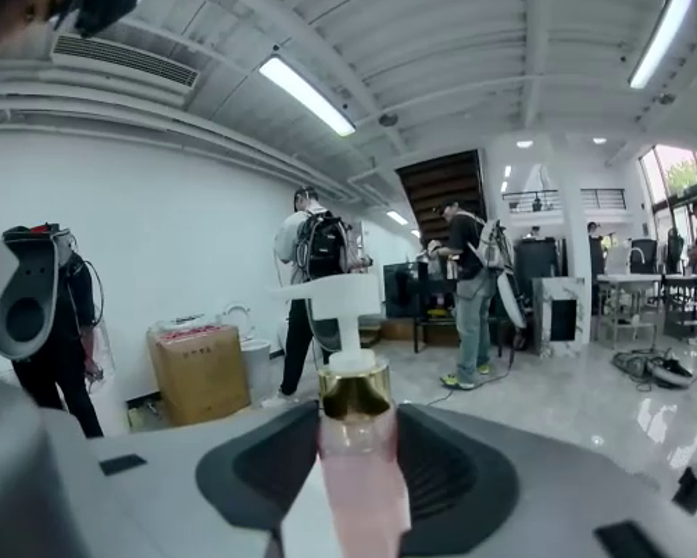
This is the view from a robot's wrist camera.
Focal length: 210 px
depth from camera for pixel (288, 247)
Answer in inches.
52.1in

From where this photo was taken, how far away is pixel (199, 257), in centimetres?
201.6cm

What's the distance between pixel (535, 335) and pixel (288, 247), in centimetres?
268.5cm

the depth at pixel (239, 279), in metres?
2.384m

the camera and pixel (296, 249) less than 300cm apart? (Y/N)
Y

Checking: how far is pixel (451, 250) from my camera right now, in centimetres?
147.7cm

